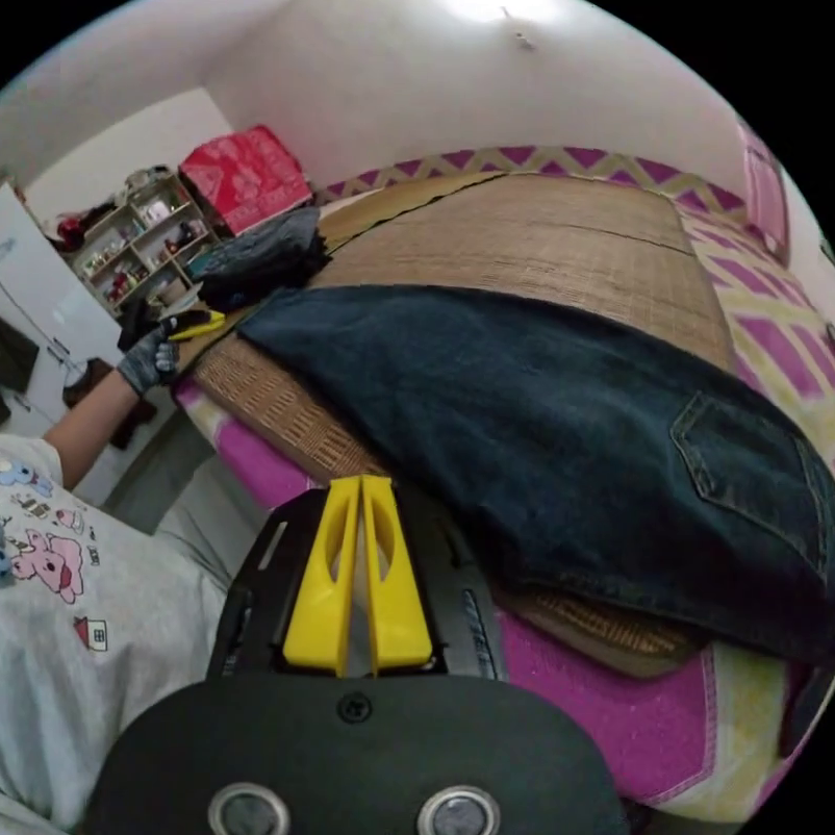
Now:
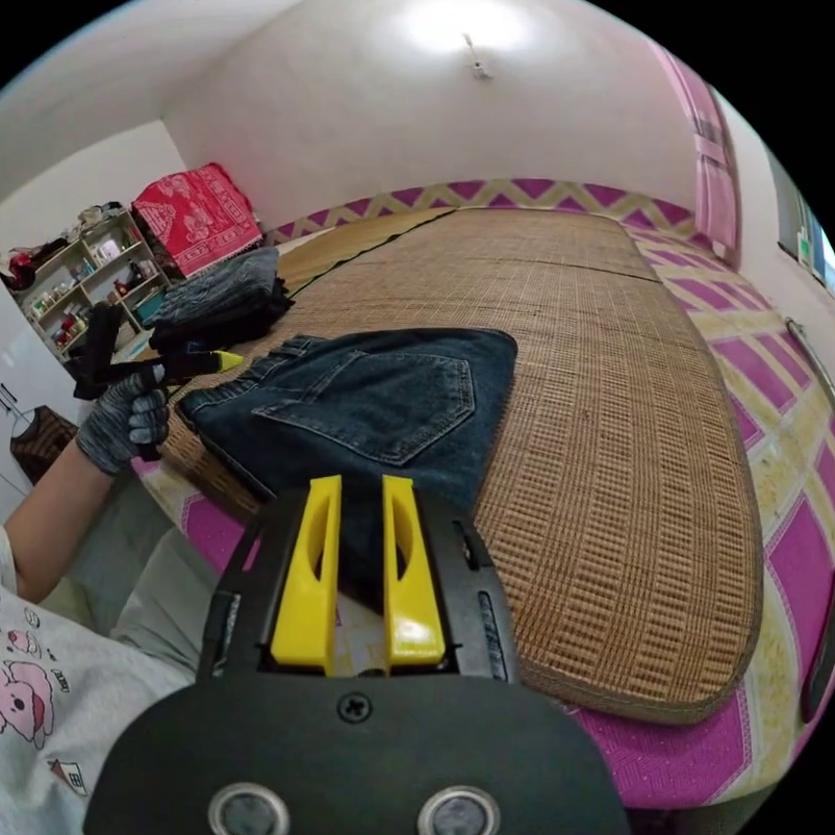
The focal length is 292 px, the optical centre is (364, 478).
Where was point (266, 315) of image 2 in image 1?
[303, 270]
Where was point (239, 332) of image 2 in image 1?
[279, 285]
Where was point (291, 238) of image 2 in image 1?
[340, 198]
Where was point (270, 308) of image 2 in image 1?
[306, 263]
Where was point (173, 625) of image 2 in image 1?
[200, 536]
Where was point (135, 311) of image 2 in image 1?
[186, 268]
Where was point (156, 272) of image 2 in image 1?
[206, 231]
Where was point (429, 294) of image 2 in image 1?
[453, 251]
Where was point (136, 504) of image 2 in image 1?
[184, 448]
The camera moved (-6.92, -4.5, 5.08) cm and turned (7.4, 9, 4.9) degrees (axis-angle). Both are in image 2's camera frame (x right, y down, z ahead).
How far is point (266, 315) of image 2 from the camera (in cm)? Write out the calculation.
In image 1: (303, 270)
Lens distortion: too large to triangulate
Depth ≈ 64.3 cm
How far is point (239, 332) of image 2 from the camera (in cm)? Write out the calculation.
In image 1: (279, 285)
Lens distortion: too large to triangulate
Depth ≈ 66.7 cm
